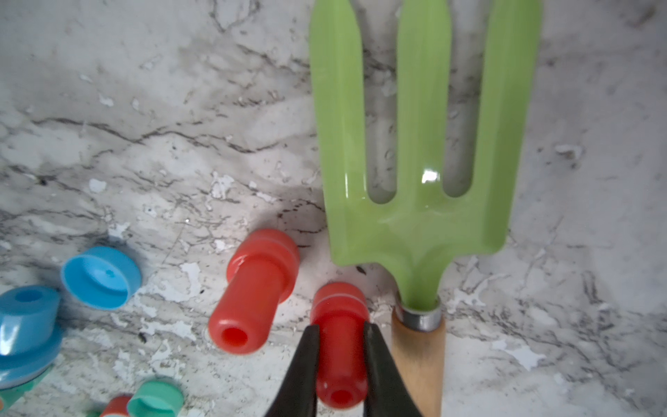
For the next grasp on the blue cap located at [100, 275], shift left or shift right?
Left.
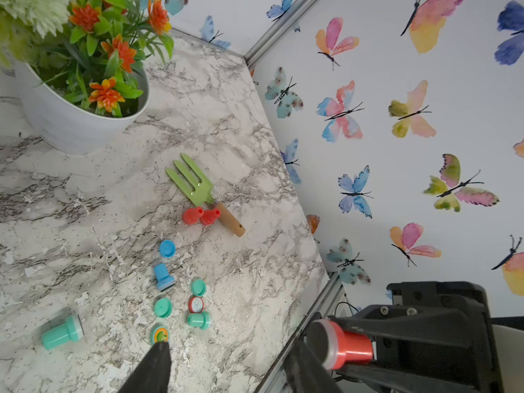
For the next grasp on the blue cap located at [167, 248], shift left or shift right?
Left.
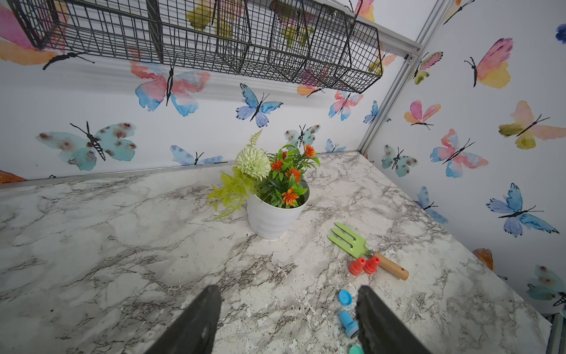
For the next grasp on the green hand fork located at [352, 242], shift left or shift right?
Right.
